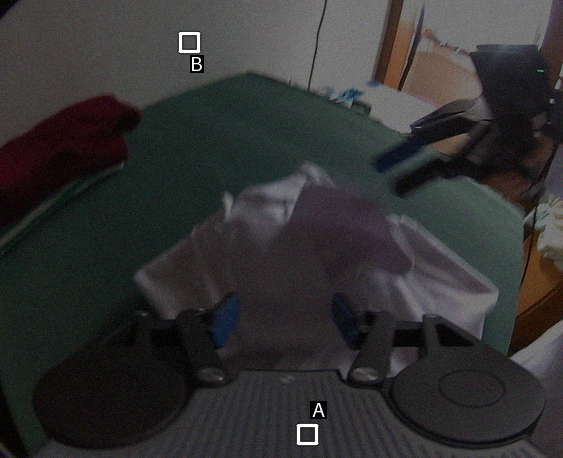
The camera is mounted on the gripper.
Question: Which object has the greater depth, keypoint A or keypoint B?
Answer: keypoint B

